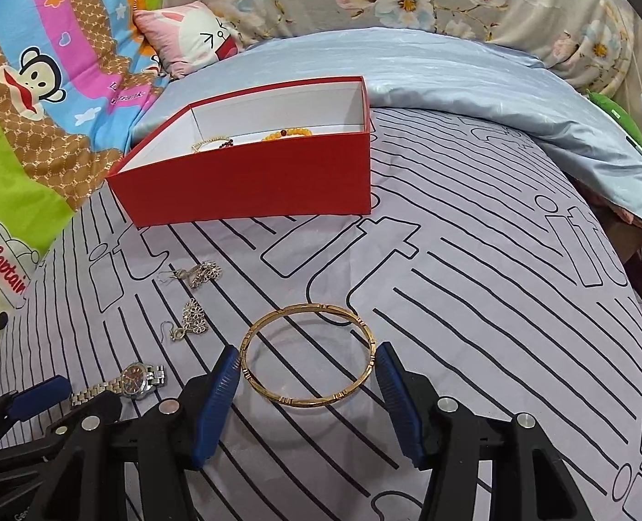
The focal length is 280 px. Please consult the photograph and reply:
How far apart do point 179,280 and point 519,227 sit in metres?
0.265

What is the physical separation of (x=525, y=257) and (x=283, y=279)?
0.173 metres

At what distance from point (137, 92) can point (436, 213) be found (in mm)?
709

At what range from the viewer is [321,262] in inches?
7.28

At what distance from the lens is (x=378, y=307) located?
159 millimetres

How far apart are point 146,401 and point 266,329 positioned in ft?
0.294

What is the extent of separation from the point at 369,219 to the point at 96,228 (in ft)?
1.012

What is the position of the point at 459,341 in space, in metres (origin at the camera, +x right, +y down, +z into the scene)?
(0.076, 0.043, 0.137)

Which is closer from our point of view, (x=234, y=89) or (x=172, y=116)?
(x=172, y=116)

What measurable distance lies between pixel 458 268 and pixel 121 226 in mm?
320

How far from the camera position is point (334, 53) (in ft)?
1.886

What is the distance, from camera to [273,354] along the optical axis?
0.148 m

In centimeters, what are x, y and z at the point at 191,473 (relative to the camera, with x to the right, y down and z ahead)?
(-6.6, 10.9, 10.5)

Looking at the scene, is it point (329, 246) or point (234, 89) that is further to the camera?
point (234, 89)

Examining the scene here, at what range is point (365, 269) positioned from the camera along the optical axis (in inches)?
6.99

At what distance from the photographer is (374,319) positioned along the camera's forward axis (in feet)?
0.506

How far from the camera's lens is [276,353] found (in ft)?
0.487

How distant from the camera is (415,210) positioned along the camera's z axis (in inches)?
8.18

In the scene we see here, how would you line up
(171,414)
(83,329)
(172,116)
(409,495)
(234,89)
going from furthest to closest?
(234,89)
(172,116)
(83,329)
(409,495)
(171,414)

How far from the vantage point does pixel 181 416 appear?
0.218ft

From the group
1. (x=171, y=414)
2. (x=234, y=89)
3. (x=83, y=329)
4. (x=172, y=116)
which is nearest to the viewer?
(x=171, y=414)

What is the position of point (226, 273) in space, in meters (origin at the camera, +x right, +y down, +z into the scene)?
(-0.065, 0.009, 0.189)
